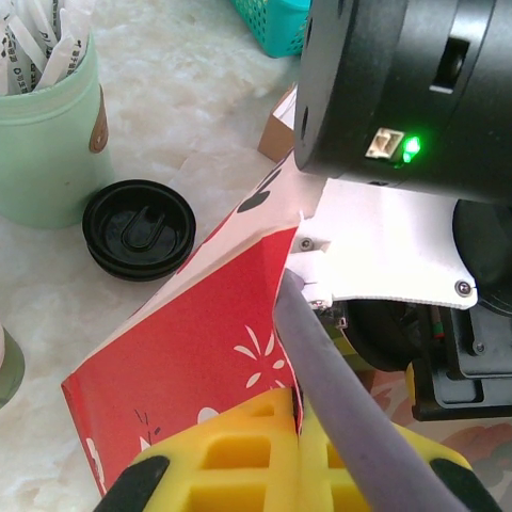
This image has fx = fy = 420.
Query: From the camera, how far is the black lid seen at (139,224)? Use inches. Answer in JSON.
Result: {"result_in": 14.5}
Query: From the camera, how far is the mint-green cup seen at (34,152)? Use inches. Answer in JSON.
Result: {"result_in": 10.8}
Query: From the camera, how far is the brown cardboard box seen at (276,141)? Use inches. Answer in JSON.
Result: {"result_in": 17.1}
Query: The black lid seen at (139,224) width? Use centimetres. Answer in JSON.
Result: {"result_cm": 8.8}
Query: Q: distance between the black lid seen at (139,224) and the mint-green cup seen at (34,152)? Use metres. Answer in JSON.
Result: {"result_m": 0.107}
